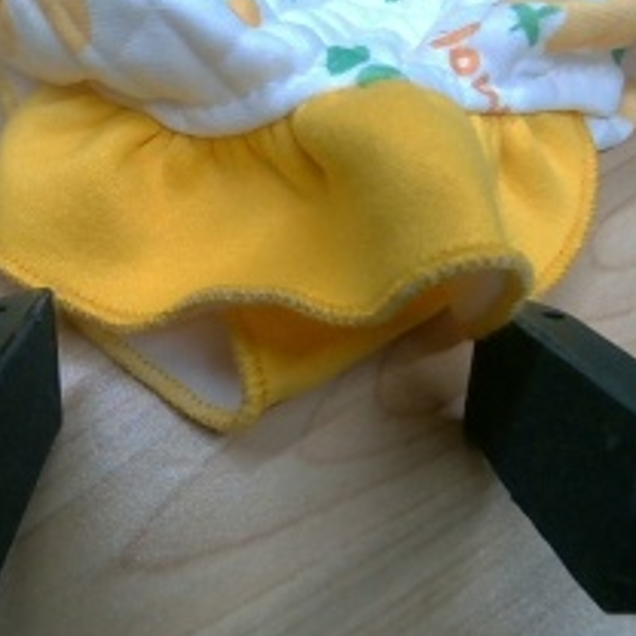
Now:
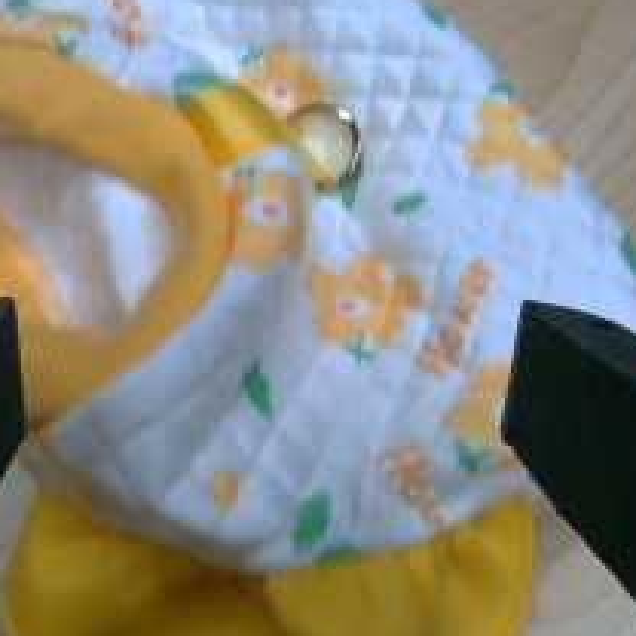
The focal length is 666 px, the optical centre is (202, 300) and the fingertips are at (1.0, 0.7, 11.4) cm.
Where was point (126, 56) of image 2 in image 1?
out of view
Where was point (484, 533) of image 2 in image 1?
[539, 140]
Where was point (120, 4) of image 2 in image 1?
out of view
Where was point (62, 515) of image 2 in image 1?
[45, 105]
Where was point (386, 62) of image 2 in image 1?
out of view
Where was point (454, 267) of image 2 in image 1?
out of view
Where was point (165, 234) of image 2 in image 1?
out of view
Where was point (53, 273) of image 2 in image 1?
out of view
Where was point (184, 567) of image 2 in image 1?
[192, 147]
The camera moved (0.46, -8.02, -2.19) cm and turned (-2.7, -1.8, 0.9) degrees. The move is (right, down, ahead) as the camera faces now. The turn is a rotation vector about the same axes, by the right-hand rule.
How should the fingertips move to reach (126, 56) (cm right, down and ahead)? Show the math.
Match in image 1: out of view, so can't triangulate
Estimated depth: about 15.3 cm
Right of the camera = (x - centre x) * depth / focal length = (126 - 202) * 15.3 / 666 = -1.7 cm
Down from the camera = (y - centre y) * depth / focal length = (56 - 300) * 15.3 / 666 = -5.6 cm
Offset = (right, down, depth) - fingertips = (-1.7, -5.6, 15.3) - (1.0, 0.7, 11.4) = (-2.7, -6.3, 3.9) cm
Between the fingers? no
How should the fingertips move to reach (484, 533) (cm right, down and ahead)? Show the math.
Match in image 1: (539, 140)
Lens distortion: small
Corrected for the turn = (539, 140) rotated by (2.7, 1.8, -0.9) degrees = (567, 98)
Disparity in y = 98 - 533 = -435 px
Pixels from centre = 98 - 300 = -202 px
Depth = (focal length * move down - pixels from centre * move ahead) / disparity = (666 * (-8.02) - (-202) * (-2.19)) / (-435) = (-5341.32 - 442.38) / (-435) = -5783.7 / (-435) = 13.3 cm
Right of the camera = (x - centre x) * depth / focal length = (484 - 202) * 13.3 / 666 = 5.6 cm
Down from the camera = (y - centre y) * depth / focal length = (533 - 300) * 13.3 / 666 = 4.7 cm
Offset = (right, down, depth) - fingertips = (5.6, 4.7, 13.3) - (1.0, 0.7, 11.4) = (4.6, 4.0, 1.9) cm
Between the fingers? no
